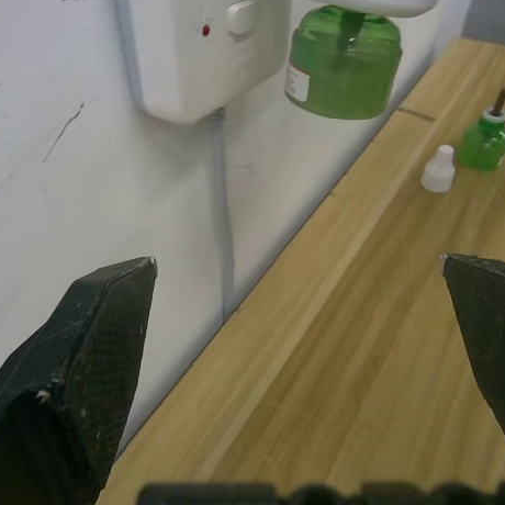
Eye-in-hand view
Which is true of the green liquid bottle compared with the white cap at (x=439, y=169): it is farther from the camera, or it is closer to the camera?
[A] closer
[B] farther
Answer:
A
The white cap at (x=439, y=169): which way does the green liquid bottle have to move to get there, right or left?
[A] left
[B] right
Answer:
B
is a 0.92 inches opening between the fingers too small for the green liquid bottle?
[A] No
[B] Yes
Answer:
B
